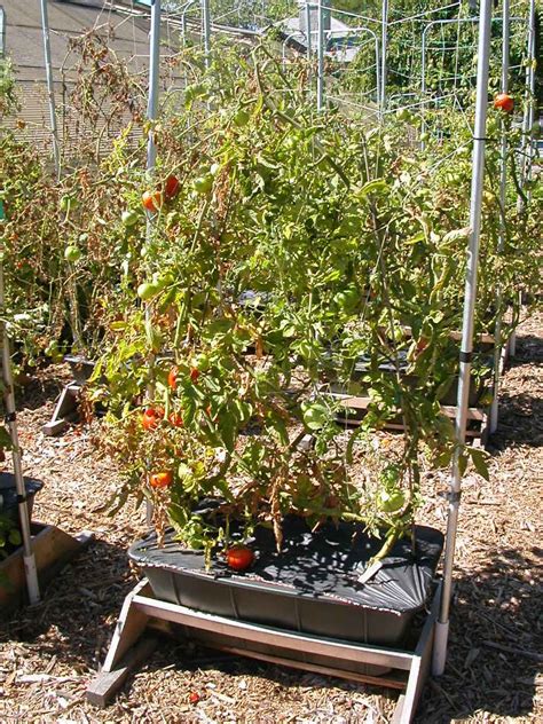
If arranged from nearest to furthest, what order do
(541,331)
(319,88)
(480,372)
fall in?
(480,372), (319,88), (541,331)

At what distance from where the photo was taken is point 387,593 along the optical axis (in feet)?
7.04

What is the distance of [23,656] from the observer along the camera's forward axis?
2502 mm

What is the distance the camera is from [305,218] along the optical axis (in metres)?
2.07

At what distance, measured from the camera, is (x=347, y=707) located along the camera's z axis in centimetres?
225

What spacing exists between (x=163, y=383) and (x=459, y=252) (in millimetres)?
882

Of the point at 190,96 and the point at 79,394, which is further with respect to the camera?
the point at 79,394

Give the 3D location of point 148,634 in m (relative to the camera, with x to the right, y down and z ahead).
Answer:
(-0.38, 0.83, 2.53)

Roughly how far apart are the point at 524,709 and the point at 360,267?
127cm

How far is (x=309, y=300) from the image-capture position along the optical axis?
2021 mm

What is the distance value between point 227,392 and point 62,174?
2.87 m

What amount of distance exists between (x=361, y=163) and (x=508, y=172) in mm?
2645

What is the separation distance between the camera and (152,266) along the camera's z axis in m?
2.34

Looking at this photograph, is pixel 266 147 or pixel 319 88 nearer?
pixel 266 147

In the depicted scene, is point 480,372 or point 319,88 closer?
point 480,372

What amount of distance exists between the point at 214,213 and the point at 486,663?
150 cm

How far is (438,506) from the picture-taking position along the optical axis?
327 cm

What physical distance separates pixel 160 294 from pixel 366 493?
2.55 feet

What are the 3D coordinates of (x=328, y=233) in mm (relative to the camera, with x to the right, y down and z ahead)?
(144, -326, 2094)

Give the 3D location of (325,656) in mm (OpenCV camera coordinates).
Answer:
(151, 817, 2289)

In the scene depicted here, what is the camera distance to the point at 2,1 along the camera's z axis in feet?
31.5

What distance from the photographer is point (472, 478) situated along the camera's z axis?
3.52 meters

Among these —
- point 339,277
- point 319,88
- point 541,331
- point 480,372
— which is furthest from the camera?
point 541,331
